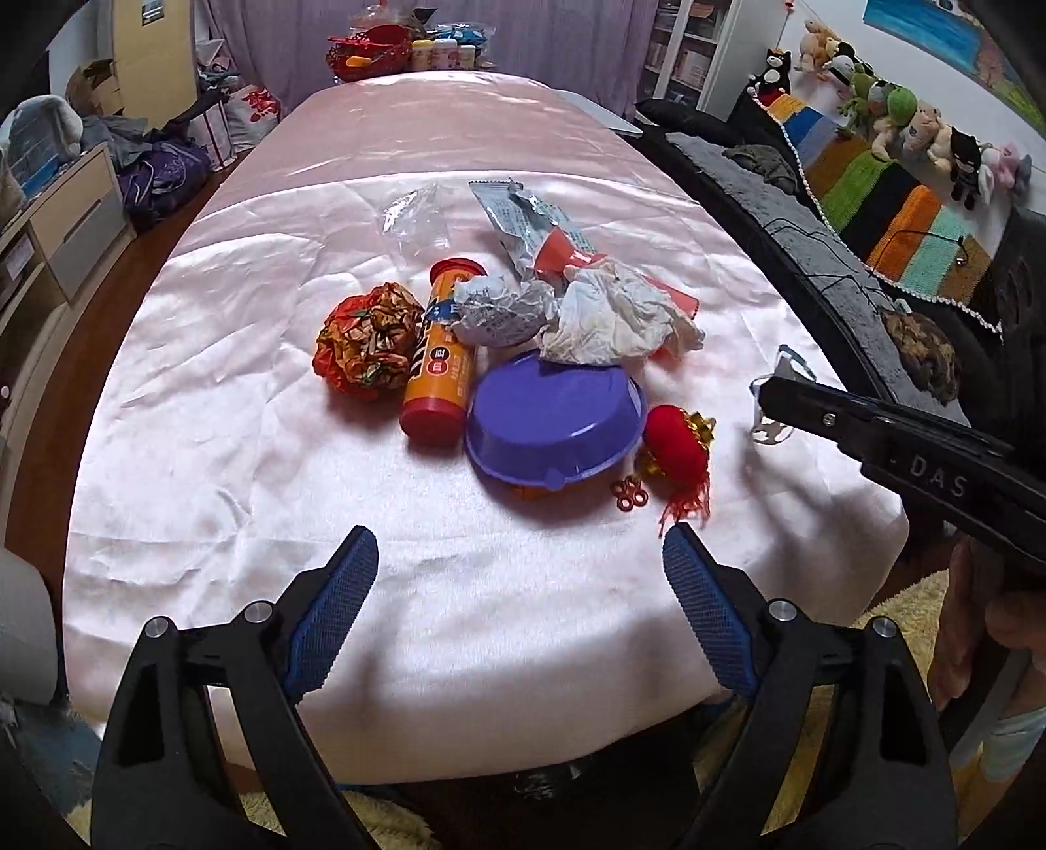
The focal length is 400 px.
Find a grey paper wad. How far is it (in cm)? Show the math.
Pixel: (501, 308)
Endpoints: (451, 308), (554, 317)
Apparent size = √((554 - 451)² + (317 - 308)²) = 103 px
Physical size ≈ 4.4 cm
Depth = focal length · physical size / apparent size = 400 · 4.4 / 103 = 17.1 cm
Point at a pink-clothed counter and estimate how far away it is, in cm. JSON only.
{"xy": [229, 458], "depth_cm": 15.0}
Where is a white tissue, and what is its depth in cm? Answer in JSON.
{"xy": [618, 321], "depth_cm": 15.9}
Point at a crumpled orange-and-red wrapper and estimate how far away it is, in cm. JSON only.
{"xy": [368, 340], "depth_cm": 15.3}
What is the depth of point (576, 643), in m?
0.131
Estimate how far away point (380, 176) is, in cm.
30.1
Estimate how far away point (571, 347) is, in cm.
16.3
